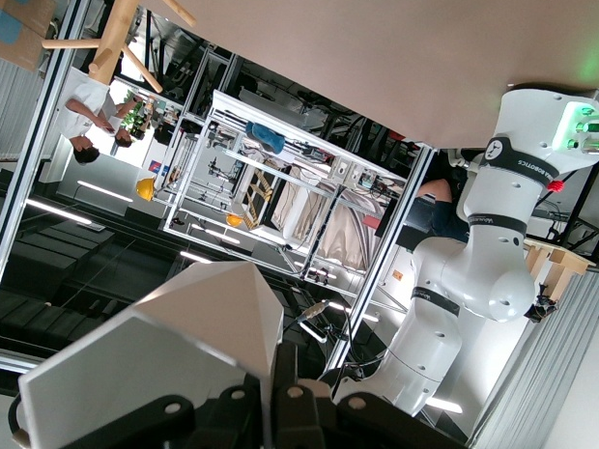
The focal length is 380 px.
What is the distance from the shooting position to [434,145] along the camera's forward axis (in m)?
1.28

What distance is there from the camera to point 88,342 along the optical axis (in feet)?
0.49

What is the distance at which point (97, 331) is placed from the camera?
0.497 ft

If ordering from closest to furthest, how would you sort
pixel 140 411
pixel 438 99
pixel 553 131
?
pixel 140 411
pixel 553 131
pixel 438 99

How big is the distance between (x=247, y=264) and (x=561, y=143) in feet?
2.06

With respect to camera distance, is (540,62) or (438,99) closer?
(540,62)

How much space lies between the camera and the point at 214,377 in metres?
0.17

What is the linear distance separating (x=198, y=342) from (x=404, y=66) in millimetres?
755

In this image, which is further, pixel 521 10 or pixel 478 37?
pixel 478 37

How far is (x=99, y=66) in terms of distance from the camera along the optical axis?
0.46m

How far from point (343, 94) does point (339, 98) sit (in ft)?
0.24

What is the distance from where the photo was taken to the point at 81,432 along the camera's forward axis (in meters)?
0.14

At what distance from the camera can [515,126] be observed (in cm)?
63.6

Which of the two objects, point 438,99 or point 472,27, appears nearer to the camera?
point 472,27

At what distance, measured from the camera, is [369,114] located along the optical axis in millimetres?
1196

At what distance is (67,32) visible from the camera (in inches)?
39.98

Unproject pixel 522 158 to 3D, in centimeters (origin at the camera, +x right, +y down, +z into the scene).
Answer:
(37.3, -11.0, 62.2)

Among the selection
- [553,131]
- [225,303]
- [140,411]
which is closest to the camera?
[140,411]

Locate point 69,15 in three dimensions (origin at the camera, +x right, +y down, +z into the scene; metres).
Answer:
(-0.625, -0.566, 1.008)

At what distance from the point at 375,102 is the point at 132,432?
107.4cm

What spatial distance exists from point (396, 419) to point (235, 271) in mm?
109

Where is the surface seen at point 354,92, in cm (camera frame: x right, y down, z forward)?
(15.0, -36.6, 103.2)

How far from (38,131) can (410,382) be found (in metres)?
1.15
